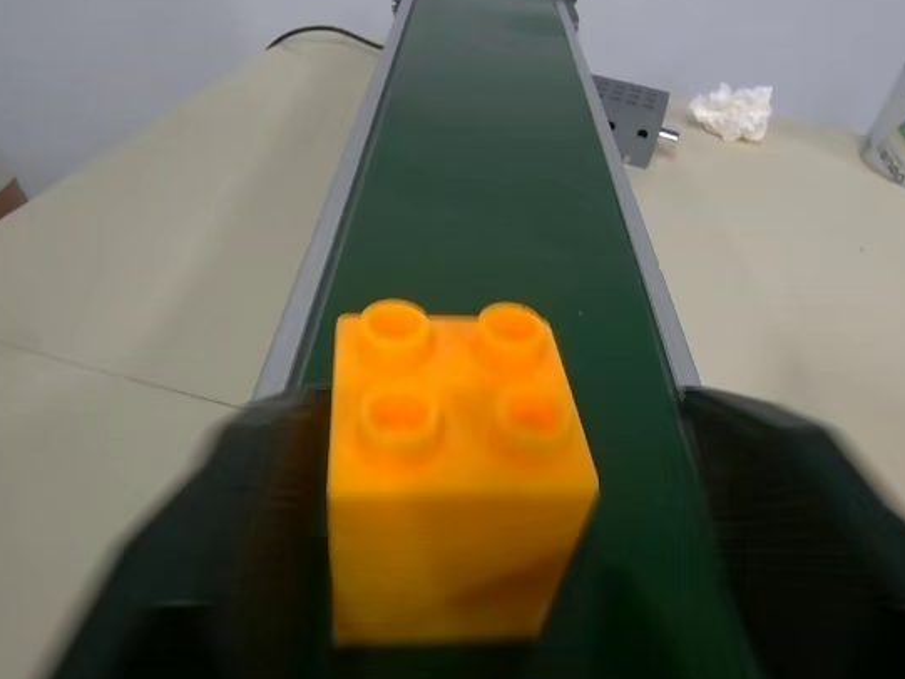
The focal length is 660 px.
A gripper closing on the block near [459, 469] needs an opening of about 1.2 in.
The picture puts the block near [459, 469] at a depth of 3.1 in.
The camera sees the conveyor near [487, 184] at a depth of 7.5 in.
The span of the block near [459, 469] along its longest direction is 1.8 in.
